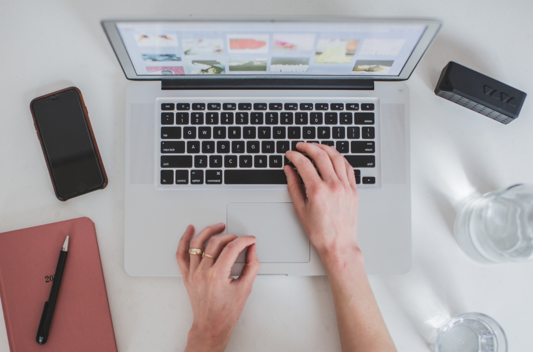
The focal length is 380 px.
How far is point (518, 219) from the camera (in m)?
0.478
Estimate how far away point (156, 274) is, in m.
0.480
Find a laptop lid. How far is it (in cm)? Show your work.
Location: (269, 50)
Edge pixels: (115, 50), (427, 47)
Span in the image = sqrt((427 - 115)^2 + (50 - 47)^2) = 312 px
Actual span: about 35.5 cm
Distance from the camera = focal length * actual span / span in the image = 380 * 35.5 / 312 = 43.2 cm
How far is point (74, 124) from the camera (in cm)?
49.8
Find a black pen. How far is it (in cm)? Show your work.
Location: (52, 298)
Edge pixels: (39, 343), (67, 236)
Span in the image = sqrt((67 - 39)^2 + (343 - 236)^2) = 111 px
Actual span: about 14.0 cm
Distance from the camera = focal length * actual span / span in the image = 380 * 14.0 / 111 = 47.9 cm
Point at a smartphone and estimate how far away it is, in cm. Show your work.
Location: (68, 143)
Edge pixels: (53, 93), (83, 193)
Span in the image = sqrt((83 - 53)^2 + (193 - 93)^2) = 104 px
Actual span: about 13.7 cm
Distance from the camera = focal length * actual span / span in the image = 380 * 13.7 / 104 = 50.1 cm
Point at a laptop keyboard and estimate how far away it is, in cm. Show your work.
Location: (259, 139)
Edge pixels: (157, 147), (378, 131)
Span in the image = sqrt((378 - 157)^2 + (147 - 131)^2) = 222 px
Actual span: about 27.9 cm
Distance from the camera = focal length * actual span / span in the image = 380 * 27.9 / 222 = 47.8 cm
